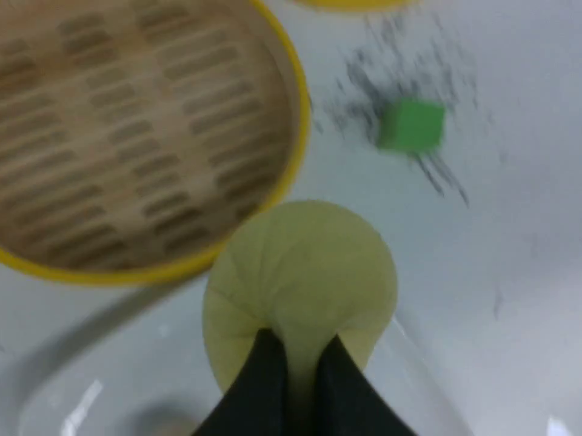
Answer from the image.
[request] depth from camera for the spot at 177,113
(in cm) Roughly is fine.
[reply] 35 centimetres.
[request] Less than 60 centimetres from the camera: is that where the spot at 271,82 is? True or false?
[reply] True.
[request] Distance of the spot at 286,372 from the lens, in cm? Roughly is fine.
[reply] 10 centimetres.
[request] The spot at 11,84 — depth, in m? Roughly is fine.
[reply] 0.33 metres.
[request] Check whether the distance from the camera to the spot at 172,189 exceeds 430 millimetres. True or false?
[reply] False.
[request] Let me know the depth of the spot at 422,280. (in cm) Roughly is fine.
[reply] 39 centimetres.
